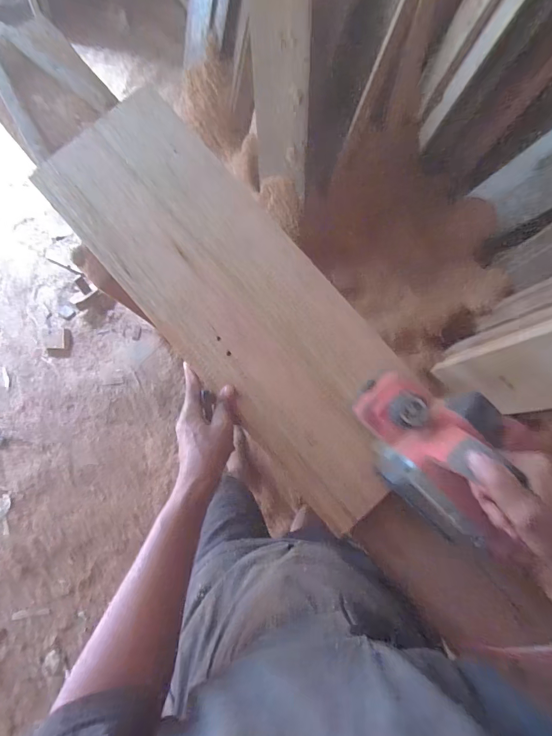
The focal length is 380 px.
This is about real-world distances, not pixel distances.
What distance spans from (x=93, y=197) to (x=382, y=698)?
0.622 m

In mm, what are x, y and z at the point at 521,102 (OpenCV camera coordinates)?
(512, -552, 781)

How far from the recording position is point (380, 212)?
3.290 ft

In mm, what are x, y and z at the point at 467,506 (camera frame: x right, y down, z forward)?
(208, 150, 408)

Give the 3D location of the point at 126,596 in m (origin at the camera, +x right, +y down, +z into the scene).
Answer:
(-0.139, 0.213, 0.350)

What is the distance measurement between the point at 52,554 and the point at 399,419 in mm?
1258

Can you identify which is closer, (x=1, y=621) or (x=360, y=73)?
(x=360, y=73)

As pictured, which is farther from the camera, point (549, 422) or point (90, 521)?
point (90, 521)

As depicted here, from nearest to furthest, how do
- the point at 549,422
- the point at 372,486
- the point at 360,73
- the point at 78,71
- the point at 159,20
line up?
the point at 372,486
the point at 78,71
the point at 360,73
the point at 549,422
the point at 159,20

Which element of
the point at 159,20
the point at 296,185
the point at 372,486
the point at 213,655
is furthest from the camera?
the point at 159,20

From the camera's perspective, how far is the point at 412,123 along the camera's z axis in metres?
0.865

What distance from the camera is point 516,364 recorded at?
0.906m

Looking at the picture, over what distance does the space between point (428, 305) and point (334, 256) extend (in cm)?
30.3

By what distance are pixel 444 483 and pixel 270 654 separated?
0.243 meters

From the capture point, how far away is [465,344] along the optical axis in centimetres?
105.5

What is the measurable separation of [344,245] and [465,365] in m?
0.466

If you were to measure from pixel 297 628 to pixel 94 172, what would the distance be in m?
0.608

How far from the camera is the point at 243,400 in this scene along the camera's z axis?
0.500 meters

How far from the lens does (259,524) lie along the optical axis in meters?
0.748

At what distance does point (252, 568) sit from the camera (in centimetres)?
52.9

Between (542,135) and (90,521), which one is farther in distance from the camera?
(90,521)

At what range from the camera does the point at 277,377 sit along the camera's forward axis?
503mm

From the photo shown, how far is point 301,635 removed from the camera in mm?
352
